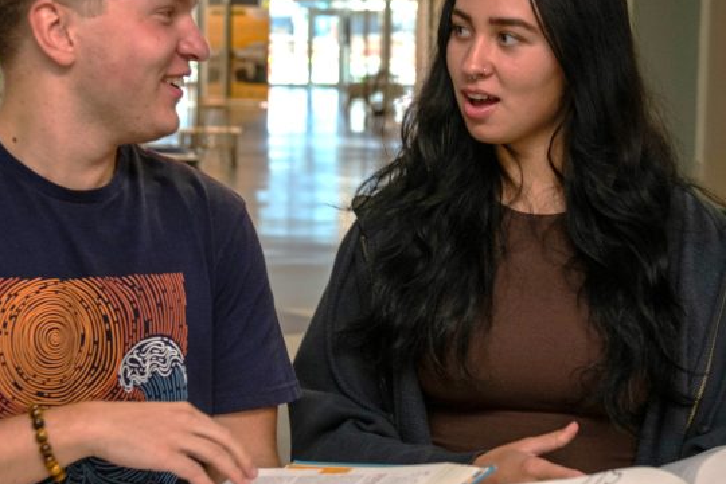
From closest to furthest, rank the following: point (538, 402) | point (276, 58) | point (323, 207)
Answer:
1. point (538, 402)
2. point (323, 207)
3. point (276, 58)

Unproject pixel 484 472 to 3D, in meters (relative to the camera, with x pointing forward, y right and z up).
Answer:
(1.54, 0.12, -0.23)

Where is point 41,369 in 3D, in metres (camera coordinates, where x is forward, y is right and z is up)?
(1.54, -0.33, -0.13)

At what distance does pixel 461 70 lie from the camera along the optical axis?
201 cm

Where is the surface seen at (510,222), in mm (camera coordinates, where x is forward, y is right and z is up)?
(2053, 196, 26)

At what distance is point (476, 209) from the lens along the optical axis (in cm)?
205

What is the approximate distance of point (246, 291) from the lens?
1.73 m

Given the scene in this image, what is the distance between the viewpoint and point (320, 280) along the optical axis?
9.90 m

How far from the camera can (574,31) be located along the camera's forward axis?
201 cm

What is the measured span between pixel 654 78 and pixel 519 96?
57 cm

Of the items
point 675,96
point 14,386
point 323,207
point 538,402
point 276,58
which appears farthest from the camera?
point 276,58

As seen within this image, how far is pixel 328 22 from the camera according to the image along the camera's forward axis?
1601 inches

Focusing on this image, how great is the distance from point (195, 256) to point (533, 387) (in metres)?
0.50

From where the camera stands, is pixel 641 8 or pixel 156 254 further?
pixel 641 8

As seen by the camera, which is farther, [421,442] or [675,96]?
[675,96]

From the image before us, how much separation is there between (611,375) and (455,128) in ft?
1.42

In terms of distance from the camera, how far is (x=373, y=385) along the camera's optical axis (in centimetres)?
203

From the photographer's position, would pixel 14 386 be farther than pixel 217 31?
No

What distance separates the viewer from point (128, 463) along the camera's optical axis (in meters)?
1.41

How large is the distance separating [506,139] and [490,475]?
0.48 m

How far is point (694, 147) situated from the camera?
349 inches

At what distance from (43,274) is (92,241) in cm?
7

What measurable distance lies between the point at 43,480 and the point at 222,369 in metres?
0.28
